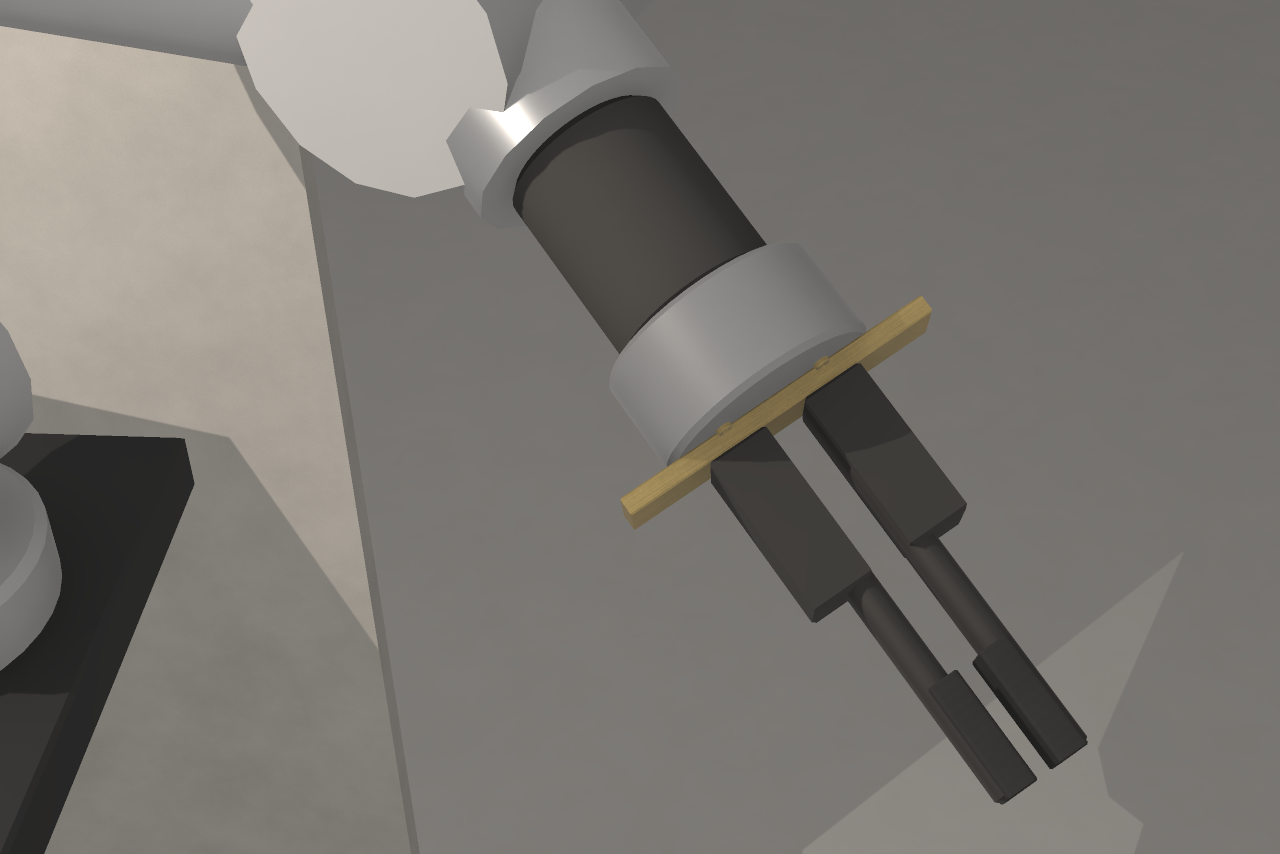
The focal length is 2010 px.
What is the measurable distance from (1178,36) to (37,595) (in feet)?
8.034

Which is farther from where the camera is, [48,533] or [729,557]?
[729,557]

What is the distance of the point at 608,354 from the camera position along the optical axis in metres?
2.350

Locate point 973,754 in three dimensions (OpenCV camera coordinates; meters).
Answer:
(0.091, 0.089, 0.548)

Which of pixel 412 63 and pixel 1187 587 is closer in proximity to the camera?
pixel 412 63

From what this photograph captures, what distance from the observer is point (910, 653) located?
0.555 meters

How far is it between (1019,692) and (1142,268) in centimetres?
198.8

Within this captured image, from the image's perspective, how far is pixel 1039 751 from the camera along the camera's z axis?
0.559 m

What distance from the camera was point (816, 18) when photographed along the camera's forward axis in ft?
9.826

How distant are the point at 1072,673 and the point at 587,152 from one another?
1.444 m

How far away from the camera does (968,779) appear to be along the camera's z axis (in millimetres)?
1822

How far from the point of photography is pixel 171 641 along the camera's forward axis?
1.256 meters

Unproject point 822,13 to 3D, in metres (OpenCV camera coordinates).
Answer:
(0.273, -0.619, 3.007)

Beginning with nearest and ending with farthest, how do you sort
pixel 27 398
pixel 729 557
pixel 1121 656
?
pixel 27 398, pixel 1121 656, pixel 729 557

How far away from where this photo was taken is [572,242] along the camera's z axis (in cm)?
58.3

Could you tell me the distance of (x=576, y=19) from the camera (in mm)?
584

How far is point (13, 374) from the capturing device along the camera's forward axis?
751mm

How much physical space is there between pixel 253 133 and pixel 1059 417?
1.386 meters

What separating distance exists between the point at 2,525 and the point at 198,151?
0.304 metres

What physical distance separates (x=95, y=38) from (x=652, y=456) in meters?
1.588

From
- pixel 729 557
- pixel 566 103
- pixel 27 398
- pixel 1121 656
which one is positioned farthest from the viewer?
pixel 729 557

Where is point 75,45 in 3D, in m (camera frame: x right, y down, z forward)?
(-0.280, -0.189, 0.997)

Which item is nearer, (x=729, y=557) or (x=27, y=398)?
(x=27, y=398)
